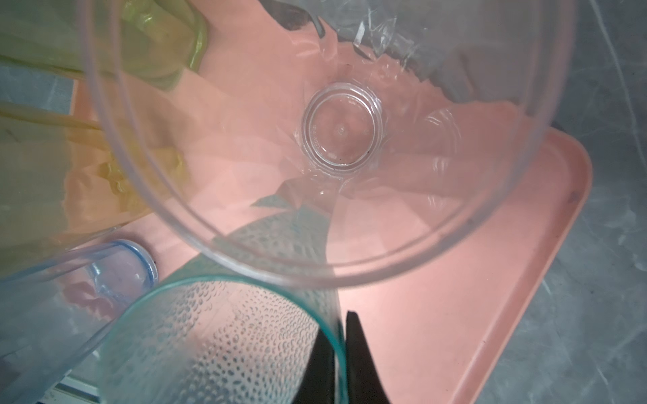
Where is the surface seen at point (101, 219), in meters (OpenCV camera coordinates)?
(-0.137, 0.013, 0.131)

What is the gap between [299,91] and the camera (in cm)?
17.2

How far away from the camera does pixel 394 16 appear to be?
164 mm

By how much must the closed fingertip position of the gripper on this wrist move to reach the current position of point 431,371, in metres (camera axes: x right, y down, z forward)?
(0.085, 0.099, 0.110)

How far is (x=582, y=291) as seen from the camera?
19.1cm

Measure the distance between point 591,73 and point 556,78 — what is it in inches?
1.00

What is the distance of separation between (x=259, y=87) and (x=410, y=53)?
0.377ft

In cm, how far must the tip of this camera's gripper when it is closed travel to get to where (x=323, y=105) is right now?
13.9

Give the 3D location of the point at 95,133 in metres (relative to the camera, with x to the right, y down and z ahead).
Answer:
(-0.141, -0.033, 0.131)

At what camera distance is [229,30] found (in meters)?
0.17

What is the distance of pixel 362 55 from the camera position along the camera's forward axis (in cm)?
16.6

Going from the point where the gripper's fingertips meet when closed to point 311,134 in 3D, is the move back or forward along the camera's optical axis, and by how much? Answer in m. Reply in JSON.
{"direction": "forward", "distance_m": 0.083}

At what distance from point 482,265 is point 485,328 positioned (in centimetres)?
5.5

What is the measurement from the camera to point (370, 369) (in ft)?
0.21

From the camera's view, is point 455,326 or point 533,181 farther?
point 455,326

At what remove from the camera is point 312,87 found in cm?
17.1

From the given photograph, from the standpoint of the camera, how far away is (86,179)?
0.391ft

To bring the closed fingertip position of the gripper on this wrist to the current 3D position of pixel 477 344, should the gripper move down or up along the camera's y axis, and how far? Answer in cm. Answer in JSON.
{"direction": "down", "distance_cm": 7.3}

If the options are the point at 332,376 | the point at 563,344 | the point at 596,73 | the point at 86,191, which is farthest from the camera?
the point at 563,344

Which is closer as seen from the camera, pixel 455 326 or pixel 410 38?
pixel 410 38

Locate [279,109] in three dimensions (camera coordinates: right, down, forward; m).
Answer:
(-0.045, -0.062, 0.175)

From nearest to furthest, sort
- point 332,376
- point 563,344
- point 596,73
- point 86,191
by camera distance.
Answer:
point 332,376, point 86,191, point 596,73, point 563,344

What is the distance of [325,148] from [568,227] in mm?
191

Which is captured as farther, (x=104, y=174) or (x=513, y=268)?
(x=513, y=268)

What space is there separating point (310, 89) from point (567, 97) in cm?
19.1

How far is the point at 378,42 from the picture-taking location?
6.56 inches

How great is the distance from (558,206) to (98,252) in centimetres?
36.8
